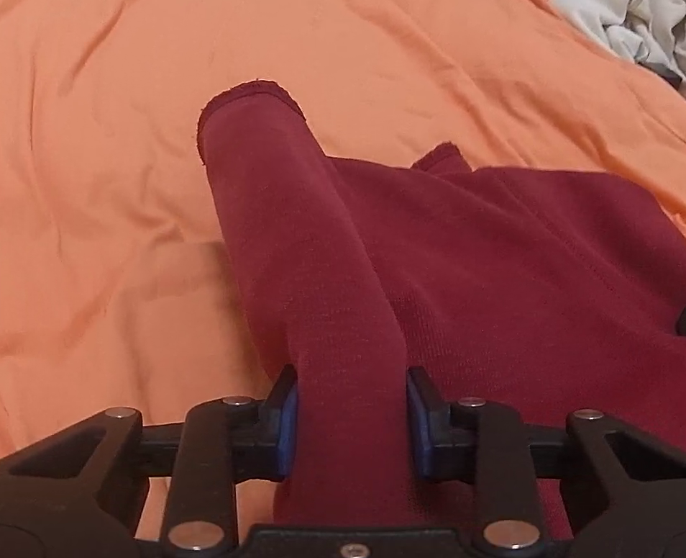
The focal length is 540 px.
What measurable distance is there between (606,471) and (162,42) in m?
0.468

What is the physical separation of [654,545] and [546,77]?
50.4 centimetres

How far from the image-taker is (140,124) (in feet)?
1.160

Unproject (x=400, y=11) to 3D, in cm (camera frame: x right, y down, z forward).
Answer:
(6.1, -28.4, 52.2)

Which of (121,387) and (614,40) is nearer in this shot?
(121,387)

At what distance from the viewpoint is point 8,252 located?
27.0cm

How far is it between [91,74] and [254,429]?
385mm

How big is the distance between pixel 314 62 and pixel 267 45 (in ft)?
0.157

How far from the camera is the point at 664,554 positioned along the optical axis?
0.051 meters

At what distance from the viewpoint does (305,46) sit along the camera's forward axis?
0.461 m

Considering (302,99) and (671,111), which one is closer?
(302,99)

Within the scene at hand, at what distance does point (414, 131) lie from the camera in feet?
1.351

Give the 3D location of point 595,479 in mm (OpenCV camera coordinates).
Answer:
(39, 32, 74)

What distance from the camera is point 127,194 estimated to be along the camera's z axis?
31.1 cm

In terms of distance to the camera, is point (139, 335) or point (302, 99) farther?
point (302, 99)

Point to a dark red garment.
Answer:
(493, 258)

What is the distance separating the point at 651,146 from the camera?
0.469 m

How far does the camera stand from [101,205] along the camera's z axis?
0.991 ft

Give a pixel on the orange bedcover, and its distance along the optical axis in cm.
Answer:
(26,78), 36.2 cm
